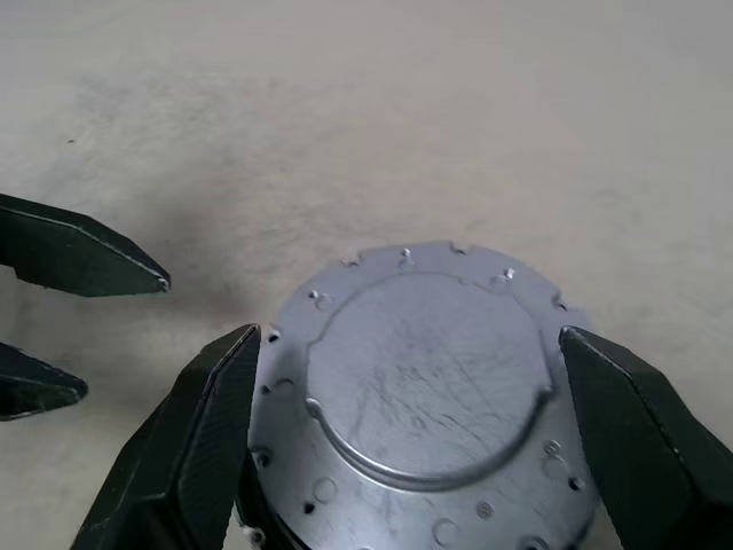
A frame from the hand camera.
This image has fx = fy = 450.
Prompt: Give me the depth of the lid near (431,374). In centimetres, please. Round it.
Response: approx. 10 cm

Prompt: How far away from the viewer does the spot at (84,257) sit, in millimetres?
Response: approx. 128 mm

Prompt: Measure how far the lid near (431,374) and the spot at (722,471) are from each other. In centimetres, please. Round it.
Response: approx. 5 cm

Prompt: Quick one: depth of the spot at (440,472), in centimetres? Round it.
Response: approx. 8 cm

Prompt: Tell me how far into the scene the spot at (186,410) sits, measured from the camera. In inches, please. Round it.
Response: approx. 3 in

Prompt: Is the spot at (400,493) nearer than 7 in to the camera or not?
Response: yes

